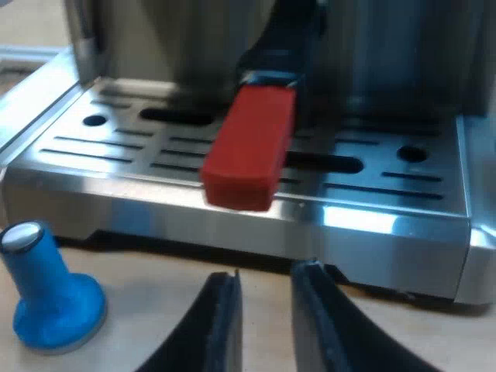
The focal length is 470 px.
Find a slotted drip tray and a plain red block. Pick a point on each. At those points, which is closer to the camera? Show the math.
Slotted drip tray: at (398, 164), depth ≈ 28.6 cm
Plain red block: at (243, 163), depth ≈ 13.7 cm
Depths: 13.7 < 28.6
Closer: plain red block
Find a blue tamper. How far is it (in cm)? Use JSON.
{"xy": [60, 309], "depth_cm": 26.1}
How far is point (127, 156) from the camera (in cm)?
31.0
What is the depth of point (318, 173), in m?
0.28
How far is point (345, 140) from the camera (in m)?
0.31
